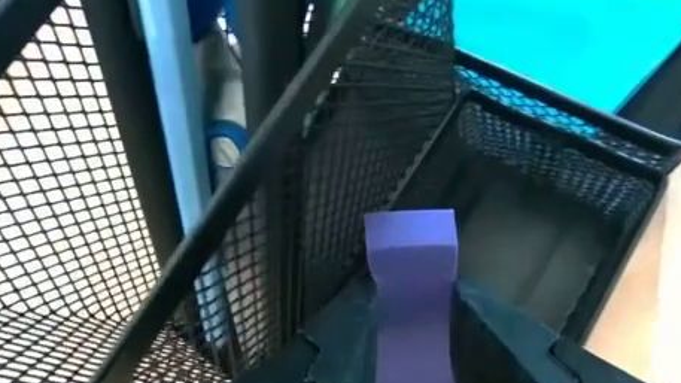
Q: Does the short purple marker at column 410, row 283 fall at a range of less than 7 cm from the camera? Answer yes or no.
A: no
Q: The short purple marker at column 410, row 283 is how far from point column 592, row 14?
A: approx. 12.0 cm
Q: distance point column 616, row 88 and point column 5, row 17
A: approx. 15.3 cm
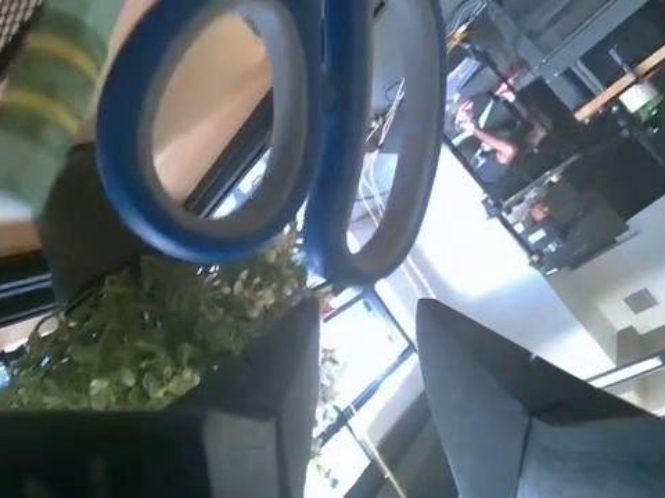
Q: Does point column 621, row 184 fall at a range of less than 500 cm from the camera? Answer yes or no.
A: yes
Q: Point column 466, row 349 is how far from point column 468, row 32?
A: approx. 307.3 cm
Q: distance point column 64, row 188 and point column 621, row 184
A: approx. 304.5 cm
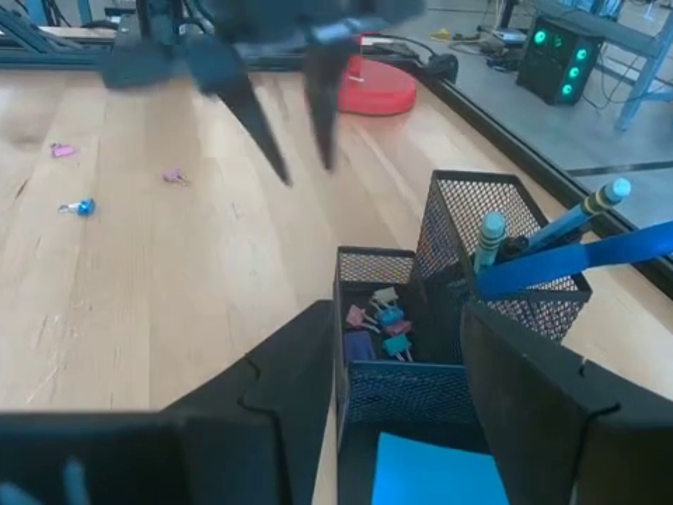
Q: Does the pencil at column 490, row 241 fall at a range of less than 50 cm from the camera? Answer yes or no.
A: yes
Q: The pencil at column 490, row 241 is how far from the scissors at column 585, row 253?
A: approx. 4.3 cm
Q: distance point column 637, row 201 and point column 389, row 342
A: approx. 252.4 cm
